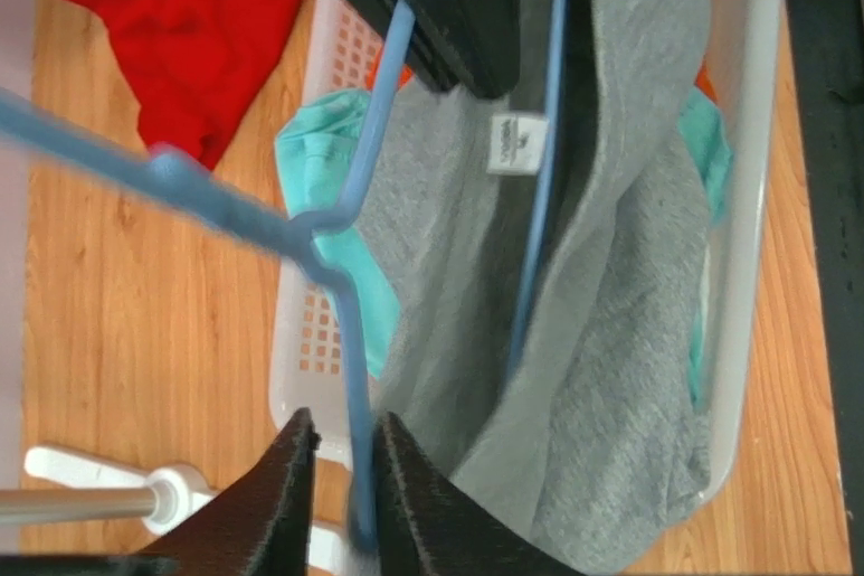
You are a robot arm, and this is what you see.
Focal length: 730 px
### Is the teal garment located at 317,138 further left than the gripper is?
Yes.

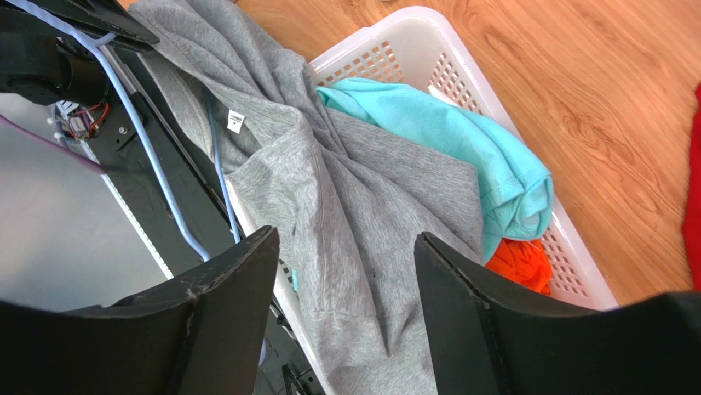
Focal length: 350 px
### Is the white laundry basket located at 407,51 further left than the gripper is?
No.

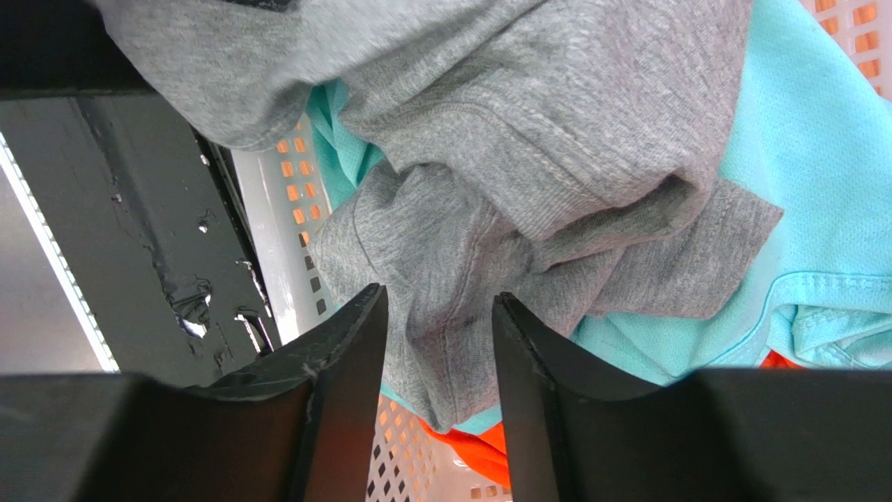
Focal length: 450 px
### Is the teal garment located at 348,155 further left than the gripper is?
Yes.

